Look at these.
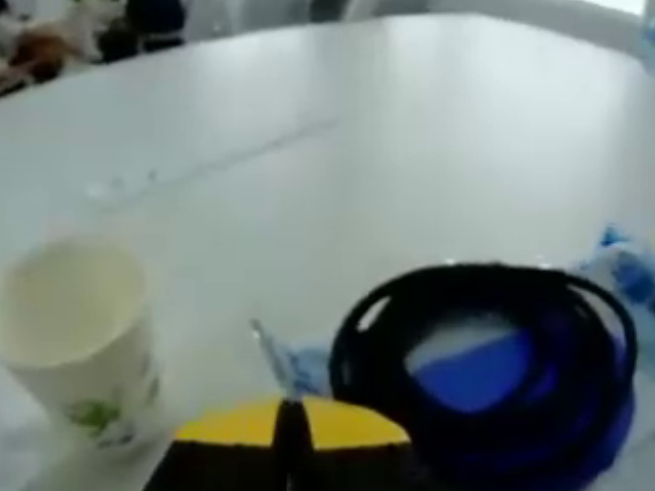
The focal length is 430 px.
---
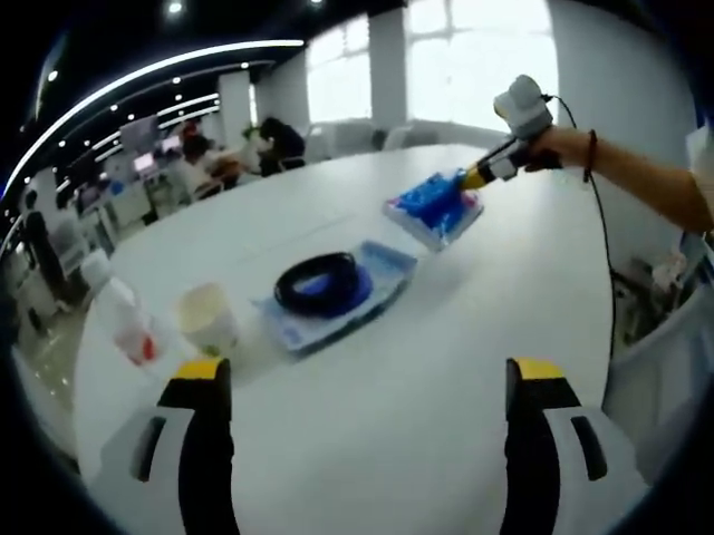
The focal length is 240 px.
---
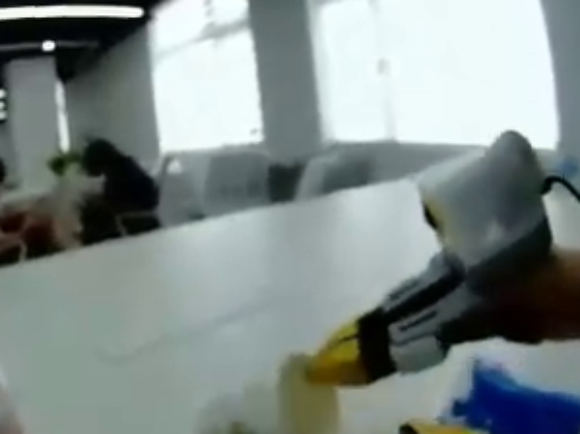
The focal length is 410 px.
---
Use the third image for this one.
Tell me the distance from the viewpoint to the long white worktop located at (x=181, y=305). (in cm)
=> approximately 58.4 cm
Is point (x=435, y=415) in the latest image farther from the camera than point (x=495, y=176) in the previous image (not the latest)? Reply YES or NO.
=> YES
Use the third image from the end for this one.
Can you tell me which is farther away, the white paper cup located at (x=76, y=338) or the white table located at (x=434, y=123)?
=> the white table
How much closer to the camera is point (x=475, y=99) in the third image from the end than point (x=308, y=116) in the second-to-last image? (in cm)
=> 315.7 cm
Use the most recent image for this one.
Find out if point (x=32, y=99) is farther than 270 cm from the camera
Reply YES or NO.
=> YES
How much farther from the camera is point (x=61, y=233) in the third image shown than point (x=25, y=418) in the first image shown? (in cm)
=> 192.4 cm
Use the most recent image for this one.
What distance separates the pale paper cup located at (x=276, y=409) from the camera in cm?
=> approximately 23.1 cm
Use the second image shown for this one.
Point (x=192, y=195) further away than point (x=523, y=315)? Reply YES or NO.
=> YES
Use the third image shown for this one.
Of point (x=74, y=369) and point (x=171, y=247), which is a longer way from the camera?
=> point (x=171, y=247)
